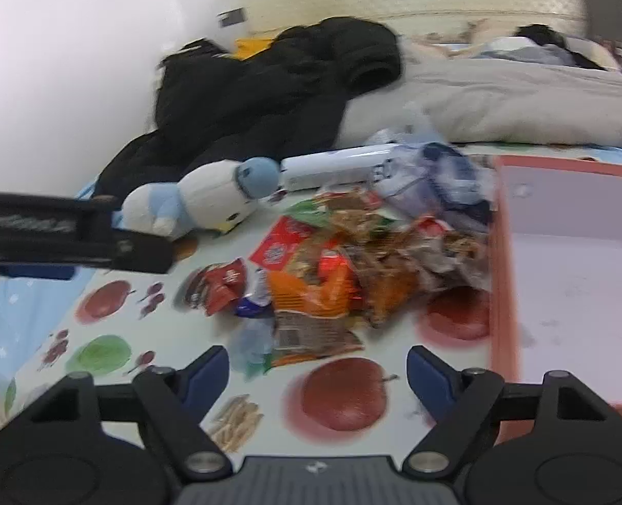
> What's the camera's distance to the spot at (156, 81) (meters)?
Roughly 1.817 m.
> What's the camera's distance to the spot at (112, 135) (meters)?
Roughly 1.551 m.
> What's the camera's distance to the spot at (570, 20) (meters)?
Roughly 1.306 m.
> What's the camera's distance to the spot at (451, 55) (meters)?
Roughly 1.222 m.
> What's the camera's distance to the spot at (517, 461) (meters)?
Roughly 0.050 m.
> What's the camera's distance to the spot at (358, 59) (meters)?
Roughly 0.733 m.
